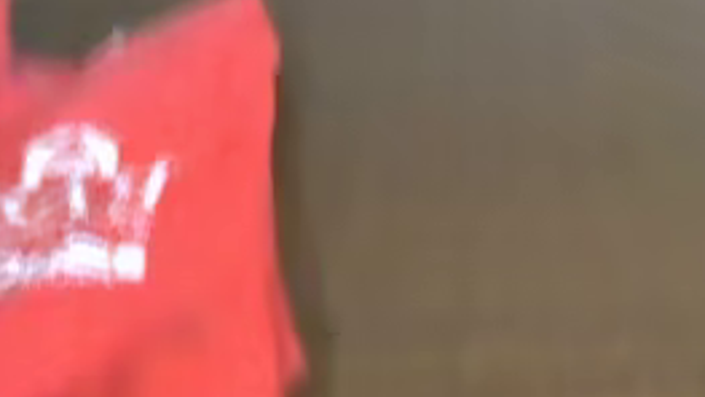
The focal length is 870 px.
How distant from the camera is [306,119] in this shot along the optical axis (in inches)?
16.83

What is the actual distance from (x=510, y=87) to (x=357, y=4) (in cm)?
11.3

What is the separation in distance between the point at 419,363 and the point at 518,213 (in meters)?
0.083

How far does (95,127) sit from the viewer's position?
15.26 inches

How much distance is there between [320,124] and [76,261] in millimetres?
139

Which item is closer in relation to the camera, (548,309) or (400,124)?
(548,309)

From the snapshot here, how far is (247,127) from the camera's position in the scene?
15.75 inches

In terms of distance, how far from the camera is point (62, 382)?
307 millimetres

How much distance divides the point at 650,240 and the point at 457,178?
0.288 feet

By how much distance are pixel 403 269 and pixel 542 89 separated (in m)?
0.127

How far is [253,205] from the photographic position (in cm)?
36.8

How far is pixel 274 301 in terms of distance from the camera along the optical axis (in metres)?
0.336

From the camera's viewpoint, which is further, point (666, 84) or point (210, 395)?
point (666, 84)

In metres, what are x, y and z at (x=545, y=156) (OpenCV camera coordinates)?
(0.088, -0.019, 0.391)

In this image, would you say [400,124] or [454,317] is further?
[400,124]

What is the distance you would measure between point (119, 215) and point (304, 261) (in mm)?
76

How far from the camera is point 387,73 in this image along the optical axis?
445 millimetres

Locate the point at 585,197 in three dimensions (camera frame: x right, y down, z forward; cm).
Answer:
(10.1, -0.1, 37.2)

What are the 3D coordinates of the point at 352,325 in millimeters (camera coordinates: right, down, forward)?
(1, 49, 343)

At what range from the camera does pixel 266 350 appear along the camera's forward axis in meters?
0.318

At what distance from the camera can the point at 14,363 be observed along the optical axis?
0.310 metres
